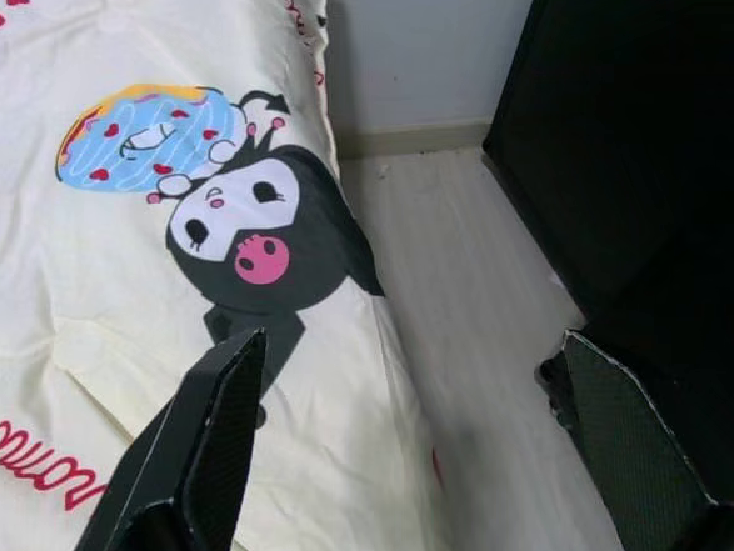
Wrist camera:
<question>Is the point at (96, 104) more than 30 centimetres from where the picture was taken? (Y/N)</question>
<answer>Y</answer>
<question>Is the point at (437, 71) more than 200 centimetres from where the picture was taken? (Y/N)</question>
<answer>N</answer>
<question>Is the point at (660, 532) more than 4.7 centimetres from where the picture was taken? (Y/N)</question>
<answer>Y</answer>
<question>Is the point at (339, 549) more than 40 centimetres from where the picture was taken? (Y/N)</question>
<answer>N</answer>
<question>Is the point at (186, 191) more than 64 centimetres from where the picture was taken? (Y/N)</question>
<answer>N</answer>
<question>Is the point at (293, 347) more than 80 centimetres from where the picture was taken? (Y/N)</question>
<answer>N</answer>
